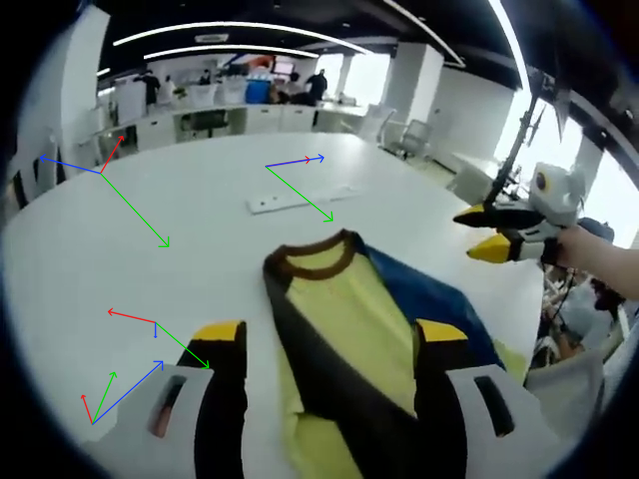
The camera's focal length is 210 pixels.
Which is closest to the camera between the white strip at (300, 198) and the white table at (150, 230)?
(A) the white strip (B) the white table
(B) the white table
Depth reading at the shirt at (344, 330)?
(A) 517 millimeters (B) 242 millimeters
(B) 242 millimeters
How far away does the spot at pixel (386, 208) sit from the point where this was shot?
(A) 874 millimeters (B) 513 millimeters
(B) 513 millimeters
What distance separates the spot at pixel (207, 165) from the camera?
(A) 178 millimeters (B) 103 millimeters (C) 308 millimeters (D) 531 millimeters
(D) 531 millimeters
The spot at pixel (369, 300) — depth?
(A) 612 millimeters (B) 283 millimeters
(B) 283 millimeters
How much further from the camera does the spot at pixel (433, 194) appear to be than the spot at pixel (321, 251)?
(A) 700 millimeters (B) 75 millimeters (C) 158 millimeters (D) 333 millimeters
(D) 333 millimeters
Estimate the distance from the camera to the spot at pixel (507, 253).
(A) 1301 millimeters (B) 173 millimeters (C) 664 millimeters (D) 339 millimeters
(B) 173 millimeters
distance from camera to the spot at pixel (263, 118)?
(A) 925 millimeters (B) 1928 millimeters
(B) 1928 millimeters
